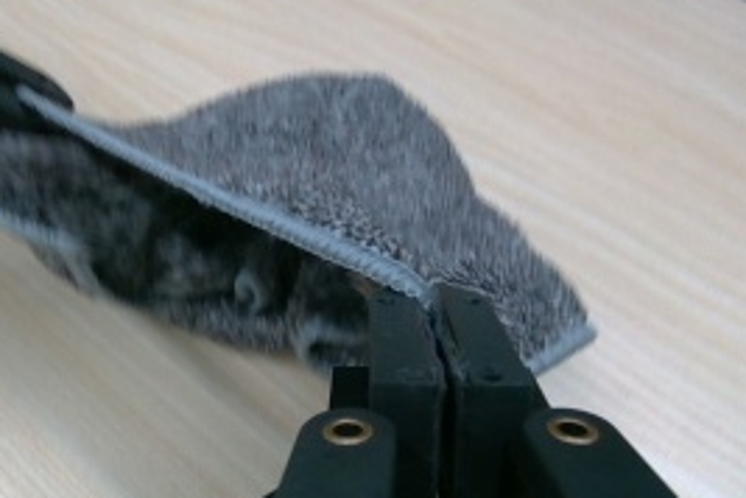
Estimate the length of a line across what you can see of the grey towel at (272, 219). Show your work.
True size ≈ 9.4 cm
Edge pixels: (269, 347), (276, 81)
Size in the image = √((276 - 269)² + (347 - 81)²) = 266 px
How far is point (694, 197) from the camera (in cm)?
27.0
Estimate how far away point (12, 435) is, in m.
0.19
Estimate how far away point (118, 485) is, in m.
0.18
